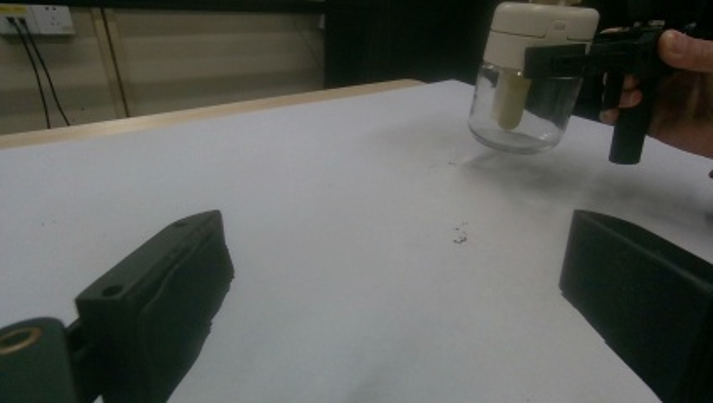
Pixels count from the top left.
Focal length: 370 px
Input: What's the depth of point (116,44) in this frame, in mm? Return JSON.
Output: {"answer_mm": 1227}
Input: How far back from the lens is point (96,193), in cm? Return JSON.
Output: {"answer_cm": 26.8}
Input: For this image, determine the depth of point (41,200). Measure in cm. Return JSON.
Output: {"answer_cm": 25.5}
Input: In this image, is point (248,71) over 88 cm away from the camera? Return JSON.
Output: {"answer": true}
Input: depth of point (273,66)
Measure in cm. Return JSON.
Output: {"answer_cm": 162.2}
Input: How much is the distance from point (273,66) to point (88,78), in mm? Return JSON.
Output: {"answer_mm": 697}
